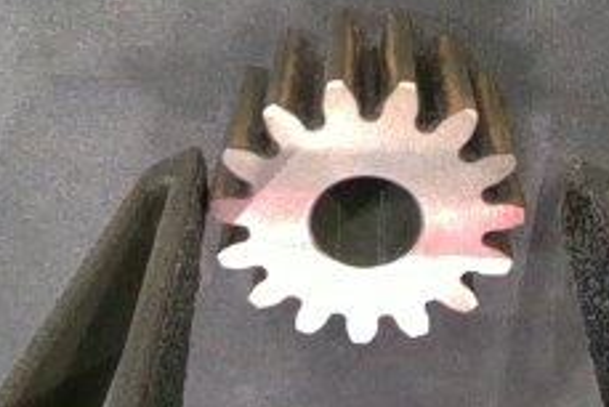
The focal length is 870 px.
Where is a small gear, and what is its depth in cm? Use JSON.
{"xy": [355, 246], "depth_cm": 12.0}
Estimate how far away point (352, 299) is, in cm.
12.1
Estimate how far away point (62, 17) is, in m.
0.126
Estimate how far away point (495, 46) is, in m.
0.126
